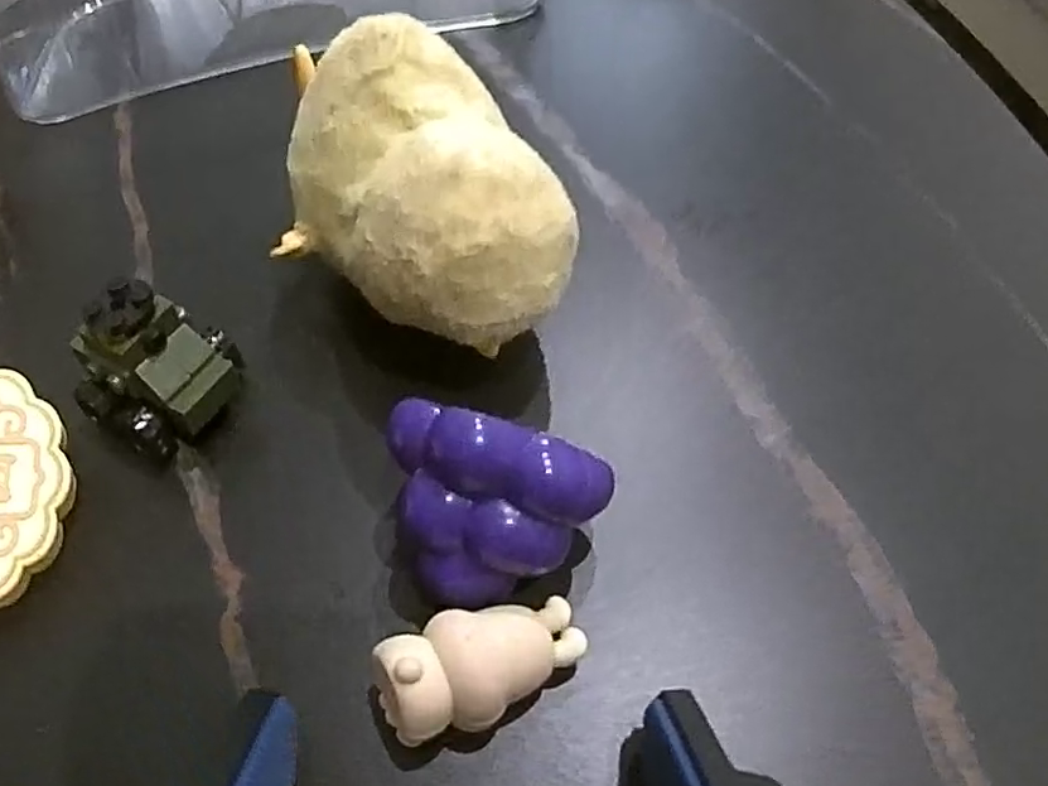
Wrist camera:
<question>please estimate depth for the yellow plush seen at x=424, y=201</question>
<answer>~13.0 centimetres</answer>
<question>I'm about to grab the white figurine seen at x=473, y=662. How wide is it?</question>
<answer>~1.9 centimetres</answer>
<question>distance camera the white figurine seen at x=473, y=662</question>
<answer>~11.8 centimetres</answer>
